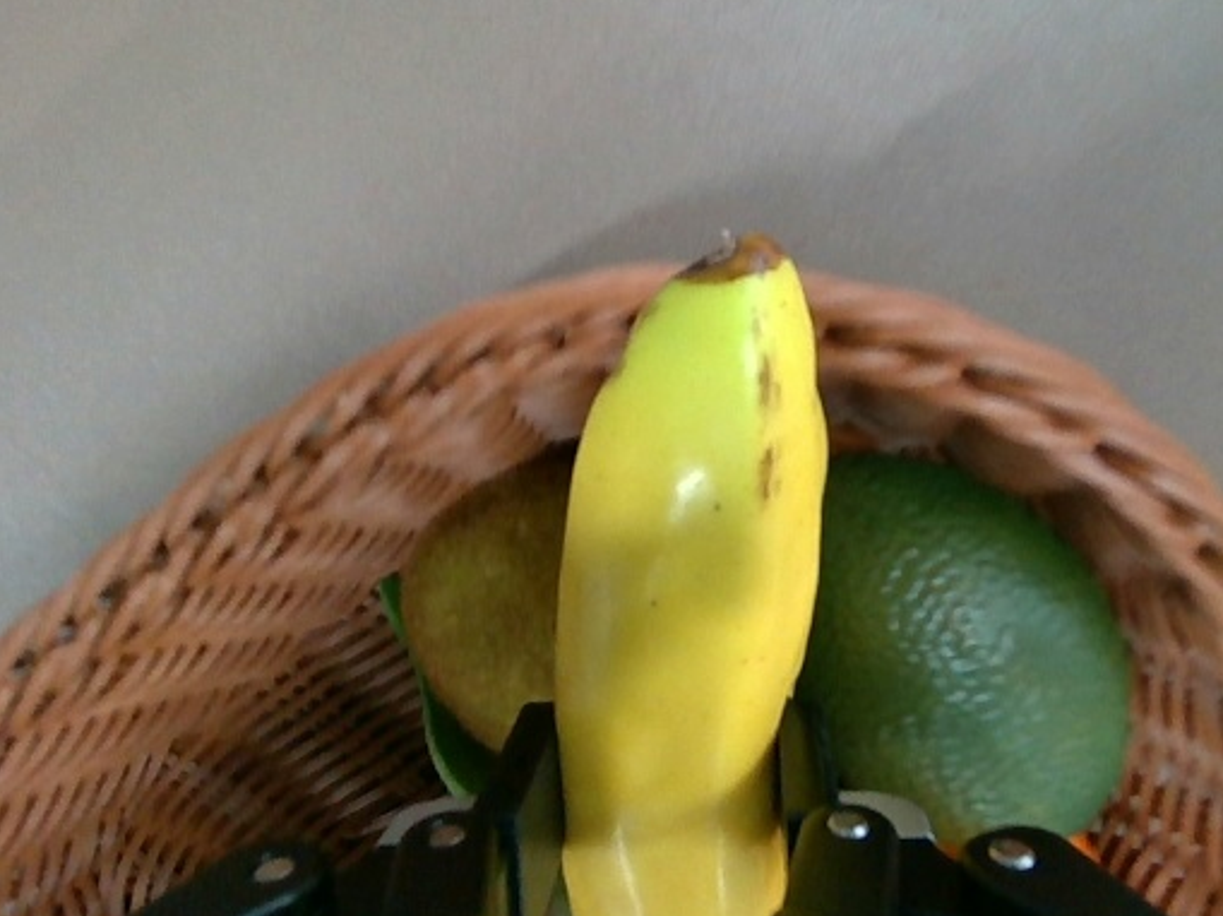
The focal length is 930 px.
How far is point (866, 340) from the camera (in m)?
0.153
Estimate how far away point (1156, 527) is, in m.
0.158
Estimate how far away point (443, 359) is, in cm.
15.7
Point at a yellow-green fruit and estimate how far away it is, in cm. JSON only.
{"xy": [481, 573], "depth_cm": 17.6}
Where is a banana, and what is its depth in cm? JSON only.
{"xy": [702, 455], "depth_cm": 12.8}
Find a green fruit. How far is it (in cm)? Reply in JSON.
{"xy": [969, 659], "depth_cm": 16.3}
